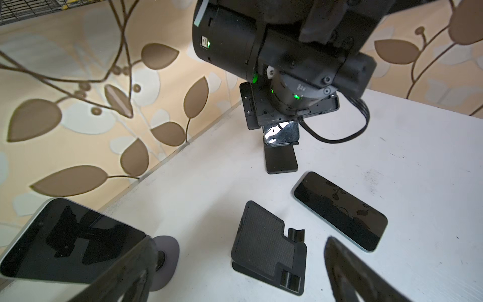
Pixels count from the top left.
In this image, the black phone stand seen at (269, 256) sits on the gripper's right.
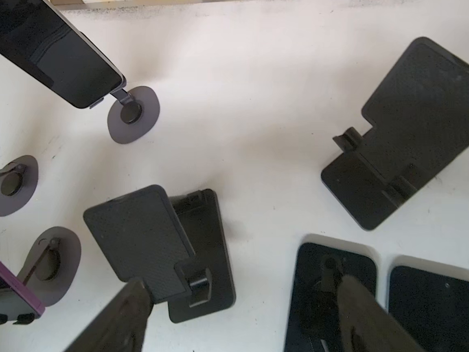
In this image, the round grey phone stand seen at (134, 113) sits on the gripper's left.
